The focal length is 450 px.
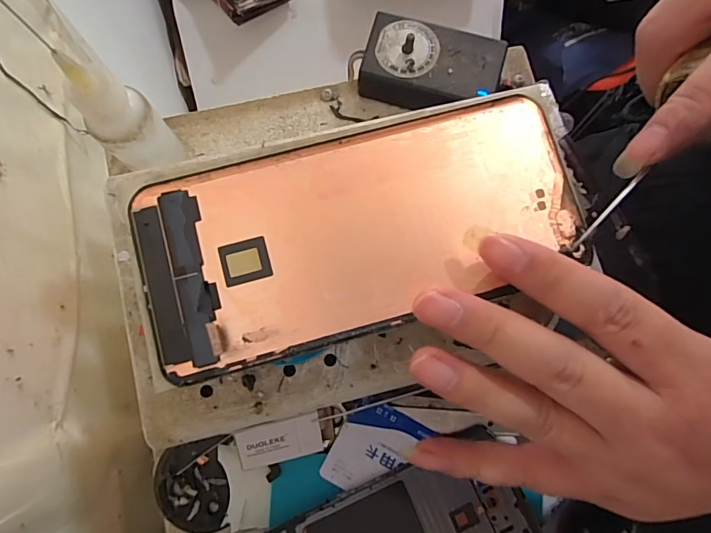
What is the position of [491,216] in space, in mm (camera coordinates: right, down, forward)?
(52, -19, 171)

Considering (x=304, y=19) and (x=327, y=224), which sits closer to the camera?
(x=327, y=224)

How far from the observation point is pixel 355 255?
0.548 feet

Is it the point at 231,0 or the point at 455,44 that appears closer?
the point at 455,44

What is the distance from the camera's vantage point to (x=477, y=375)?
0.156 m

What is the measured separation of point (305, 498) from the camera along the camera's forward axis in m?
0.253

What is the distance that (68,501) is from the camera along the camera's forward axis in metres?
0.275

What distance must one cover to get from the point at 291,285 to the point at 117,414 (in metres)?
0.275

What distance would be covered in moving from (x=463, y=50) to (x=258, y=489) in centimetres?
30.1

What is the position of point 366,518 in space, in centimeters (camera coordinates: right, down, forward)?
(0.6, 13.8, 24.5)

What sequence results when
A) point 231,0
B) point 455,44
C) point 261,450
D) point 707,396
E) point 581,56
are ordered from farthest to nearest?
point 581,56 > point 231,0 > point 455,44 > point 261,450 > point 707,396

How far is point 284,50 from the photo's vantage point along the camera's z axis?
0.791 metres

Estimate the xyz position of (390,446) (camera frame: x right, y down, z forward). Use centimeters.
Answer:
(2.1, 10.6, 26.5)

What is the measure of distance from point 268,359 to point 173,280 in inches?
1.75

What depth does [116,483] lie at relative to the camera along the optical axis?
0.328 meters

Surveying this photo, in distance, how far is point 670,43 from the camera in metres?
0.184

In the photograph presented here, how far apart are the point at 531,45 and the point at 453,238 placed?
3.171 feet

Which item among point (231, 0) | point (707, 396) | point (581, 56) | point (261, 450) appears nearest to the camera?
point (707, 396)

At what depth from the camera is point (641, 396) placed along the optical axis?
0.151m

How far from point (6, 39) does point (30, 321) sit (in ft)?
0.690

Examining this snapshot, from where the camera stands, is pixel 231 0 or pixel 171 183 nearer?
pixel 171 183

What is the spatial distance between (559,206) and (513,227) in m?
0.019

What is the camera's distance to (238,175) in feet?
0.552
